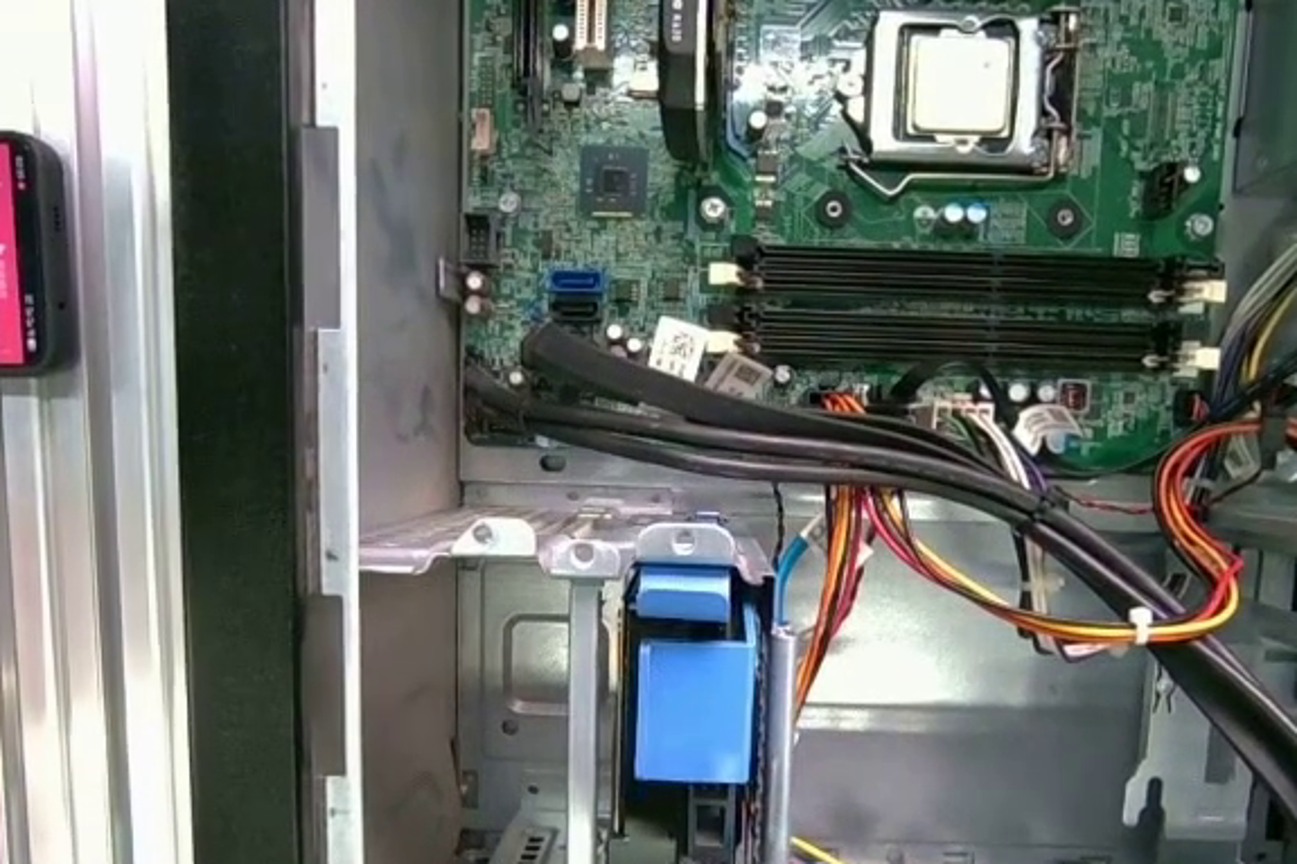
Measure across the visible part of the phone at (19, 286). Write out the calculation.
Actual size: about 7.9 cm
Opposite edges: (19, 134), (19, 373)
Size in the image = 373 - 134 = 239 px
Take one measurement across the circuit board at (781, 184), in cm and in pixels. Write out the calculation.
Actual size: about 24.5 cm
Opposite edges: (468, 184), (1221, 184)
Size in the image = 1221 - 468 = 753 px
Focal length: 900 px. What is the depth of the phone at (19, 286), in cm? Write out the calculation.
Distance = focal length * actual size / size in the image = 900 * 7.9 / 239 = 29.7 cm
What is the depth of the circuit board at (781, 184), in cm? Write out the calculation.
Distance = focal length * actual size / size in the image = 900 * 24.5 / 753 = 29.3 cm
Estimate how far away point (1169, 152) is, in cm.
28.6
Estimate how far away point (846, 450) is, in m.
0.229
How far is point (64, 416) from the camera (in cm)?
31.8
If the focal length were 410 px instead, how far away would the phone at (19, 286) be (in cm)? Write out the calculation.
Distance = focal length * actual size / size in the image = 410 * 7.9 / 239 = 13.6 cm
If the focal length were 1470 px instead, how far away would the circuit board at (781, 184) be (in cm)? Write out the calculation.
Distance = focal length * actual size / size in the image = 1470 * 24.5 / 753 = 47.8 cm
